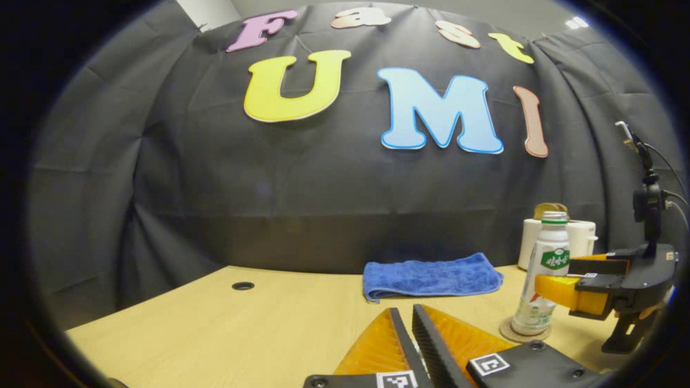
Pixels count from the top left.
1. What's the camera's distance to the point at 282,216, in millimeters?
About 674 millimeters.
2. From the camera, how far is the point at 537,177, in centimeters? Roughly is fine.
About 64 centimeters.
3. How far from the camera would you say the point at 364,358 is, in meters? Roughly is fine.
About 0.07 meters.
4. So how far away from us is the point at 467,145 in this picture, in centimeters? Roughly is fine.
About 66 centimeters.
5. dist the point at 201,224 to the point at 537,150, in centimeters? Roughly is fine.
About 132 centimeters.
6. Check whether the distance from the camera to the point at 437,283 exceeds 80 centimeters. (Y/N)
N.
